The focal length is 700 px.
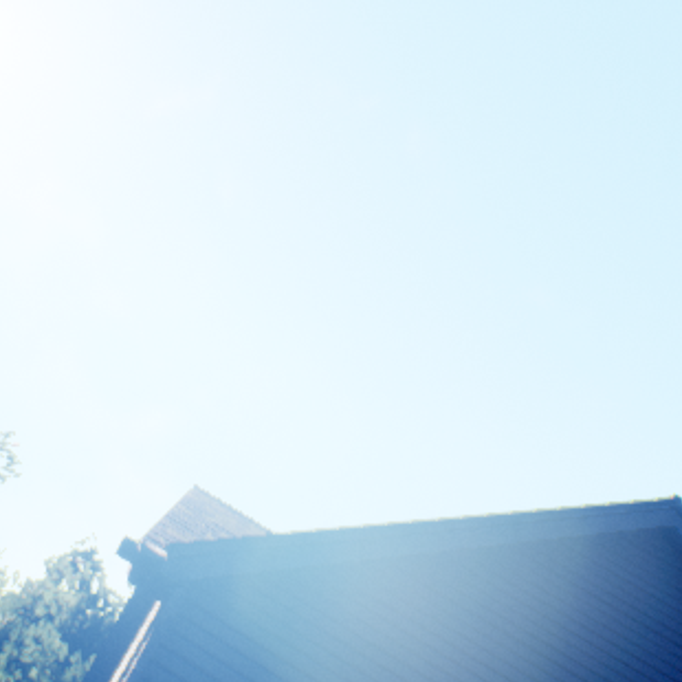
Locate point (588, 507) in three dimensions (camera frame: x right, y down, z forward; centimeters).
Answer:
(288, 201, 920)

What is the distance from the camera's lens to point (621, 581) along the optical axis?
9.32 m

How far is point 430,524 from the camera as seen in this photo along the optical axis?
26.1 feet

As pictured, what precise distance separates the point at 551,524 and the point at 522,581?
0.75 meters

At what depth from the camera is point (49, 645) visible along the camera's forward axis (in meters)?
33.4

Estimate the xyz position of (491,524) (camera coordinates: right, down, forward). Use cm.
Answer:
(160, 207, 835)

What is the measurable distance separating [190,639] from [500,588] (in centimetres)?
373

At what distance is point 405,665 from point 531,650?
5.20 feet

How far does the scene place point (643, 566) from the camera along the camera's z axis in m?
9.65

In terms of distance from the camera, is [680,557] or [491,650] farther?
[680,557]

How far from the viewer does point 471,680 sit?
24.7ft

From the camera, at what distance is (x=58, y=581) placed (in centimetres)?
4705

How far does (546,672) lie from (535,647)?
25 centimetres

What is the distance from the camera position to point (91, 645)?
131 ft

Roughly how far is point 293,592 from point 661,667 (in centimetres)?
441

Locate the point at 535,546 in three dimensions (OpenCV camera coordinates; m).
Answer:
(2.25, 2.49, 9.10)

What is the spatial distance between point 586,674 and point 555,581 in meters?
1.02

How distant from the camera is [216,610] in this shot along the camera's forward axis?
6.76 meters

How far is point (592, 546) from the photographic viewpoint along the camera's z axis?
31.2ft
